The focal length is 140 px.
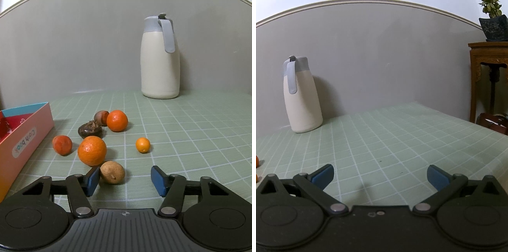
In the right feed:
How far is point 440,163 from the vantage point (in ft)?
0.71

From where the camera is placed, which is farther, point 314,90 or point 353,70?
point 353,70

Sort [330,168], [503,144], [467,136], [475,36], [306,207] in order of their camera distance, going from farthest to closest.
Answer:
[475,36]
[467,136]
[503,144]
[330,168]
[306,207]

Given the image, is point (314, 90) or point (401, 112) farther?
point (401, 112)

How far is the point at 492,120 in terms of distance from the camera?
26.59 inches

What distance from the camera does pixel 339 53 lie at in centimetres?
52.7

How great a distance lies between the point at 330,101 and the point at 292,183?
1.766 ft

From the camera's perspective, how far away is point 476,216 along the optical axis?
0.04m

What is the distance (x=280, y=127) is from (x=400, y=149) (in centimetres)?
53.9

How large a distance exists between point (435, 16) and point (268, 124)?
3.339 ft

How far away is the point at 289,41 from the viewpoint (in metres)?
0.44

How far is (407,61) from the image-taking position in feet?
2.06

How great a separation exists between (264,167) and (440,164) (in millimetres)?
384

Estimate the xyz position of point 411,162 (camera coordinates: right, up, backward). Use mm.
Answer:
(49, -60, -234)

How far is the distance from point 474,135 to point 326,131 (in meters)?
0.43

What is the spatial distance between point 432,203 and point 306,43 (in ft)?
2.15

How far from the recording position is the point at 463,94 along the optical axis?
31.27 inches

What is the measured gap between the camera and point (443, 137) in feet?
1.00

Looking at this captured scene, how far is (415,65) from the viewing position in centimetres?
64.6

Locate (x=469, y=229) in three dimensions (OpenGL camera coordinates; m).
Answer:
(0.032, -0.038, -0.036)

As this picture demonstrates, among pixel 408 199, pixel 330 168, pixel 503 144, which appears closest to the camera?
pixel 330 168

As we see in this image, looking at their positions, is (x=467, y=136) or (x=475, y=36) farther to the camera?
(x=475, y=36)

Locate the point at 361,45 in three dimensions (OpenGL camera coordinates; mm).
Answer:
(-85, 344, -547)
